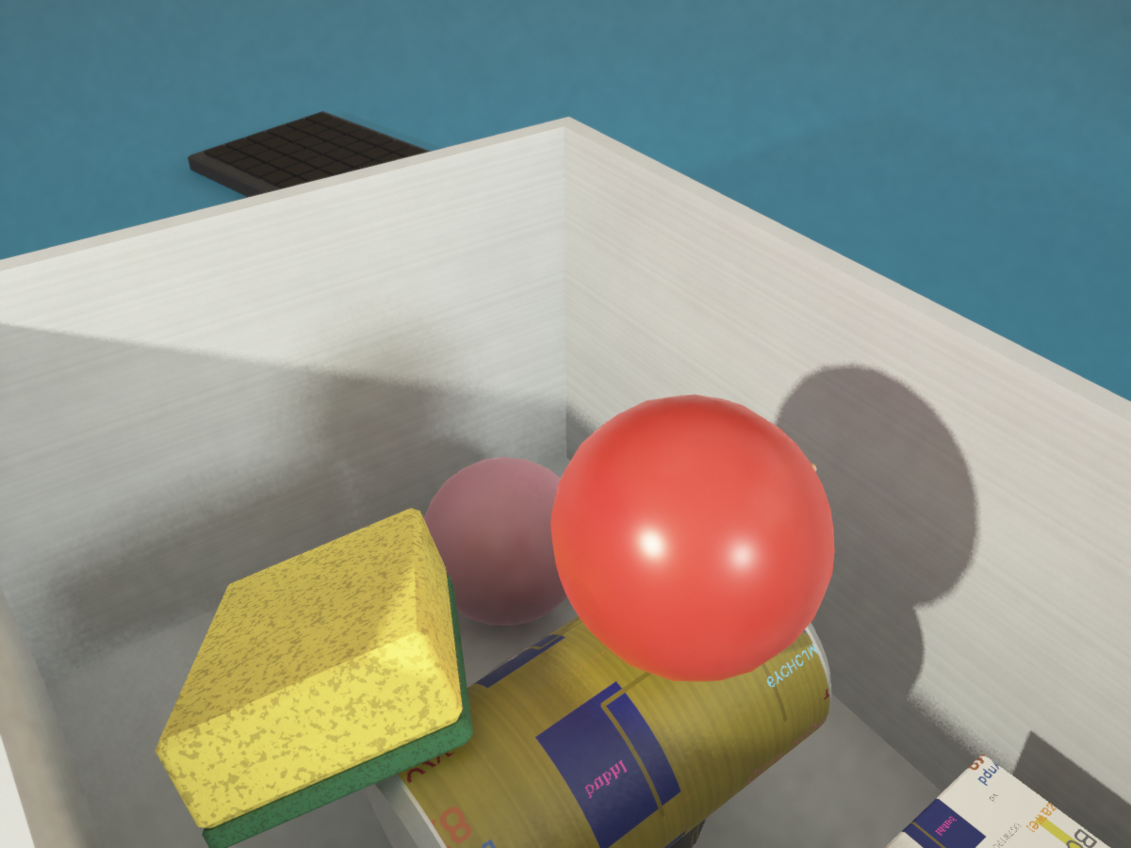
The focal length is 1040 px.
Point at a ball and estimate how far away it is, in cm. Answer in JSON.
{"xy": [499, 540], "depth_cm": 38.1}
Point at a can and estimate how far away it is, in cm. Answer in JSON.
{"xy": [602, 749], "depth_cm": 26.0}
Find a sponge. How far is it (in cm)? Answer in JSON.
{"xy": [319, 682], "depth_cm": 24.5}
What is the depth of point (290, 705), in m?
0.245
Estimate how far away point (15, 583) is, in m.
0.372
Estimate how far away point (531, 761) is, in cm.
25.6
